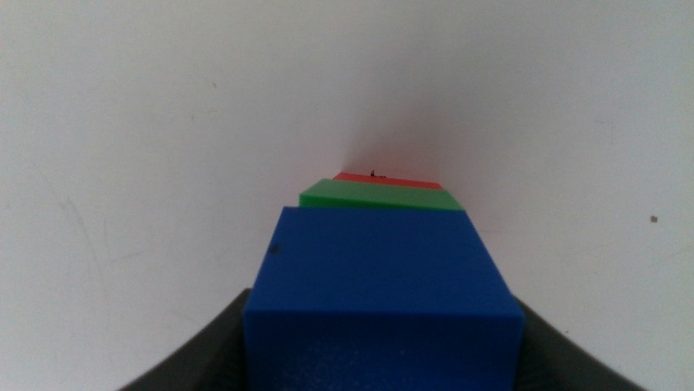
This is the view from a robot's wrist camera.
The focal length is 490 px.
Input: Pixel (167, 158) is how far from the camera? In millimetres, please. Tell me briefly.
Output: Pixel (167, 158) has a depth from the camera of 251 millimetres.
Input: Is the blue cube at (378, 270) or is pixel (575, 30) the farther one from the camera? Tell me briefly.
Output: For the blue cube at (378, 270) versus pixel (575, 30), the deeper object is pixel (575, 30).
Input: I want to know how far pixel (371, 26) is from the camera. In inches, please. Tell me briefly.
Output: Measured from the camera, pixel (371, 26) is 9.1 inches away.
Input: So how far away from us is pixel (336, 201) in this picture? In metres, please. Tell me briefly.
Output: The depth of pixel (336, 201) is 0.170 metres.
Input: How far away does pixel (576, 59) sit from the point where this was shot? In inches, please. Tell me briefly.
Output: Along the camera's viewing axis, pixel (576, 59) is 8.9 inches out.
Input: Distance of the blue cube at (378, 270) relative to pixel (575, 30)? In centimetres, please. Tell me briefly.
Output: Going straight from pixel (575, 30) to the blue cube at (378, 270) covers 17.0 centimetres.
